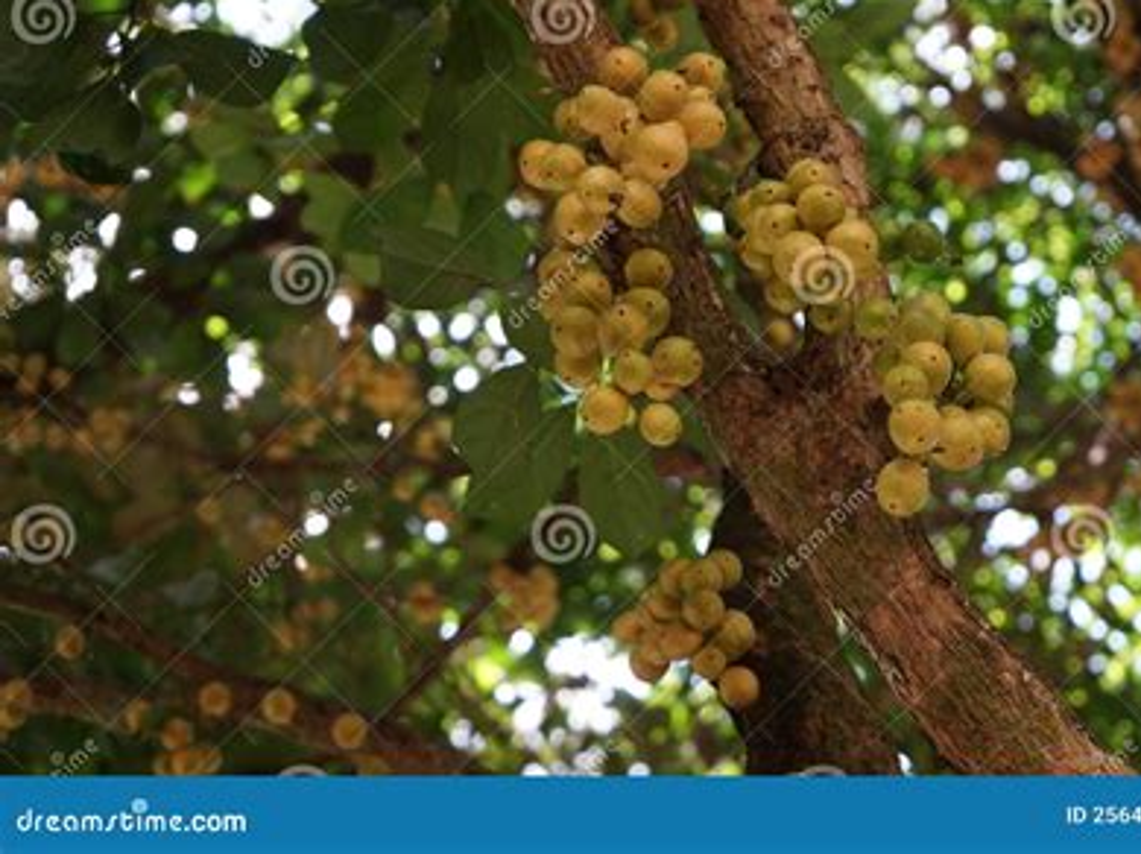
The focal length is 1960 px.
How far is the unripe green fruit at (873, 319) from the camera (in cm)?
188.5
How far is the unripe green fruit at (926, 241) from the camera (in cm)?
214.6
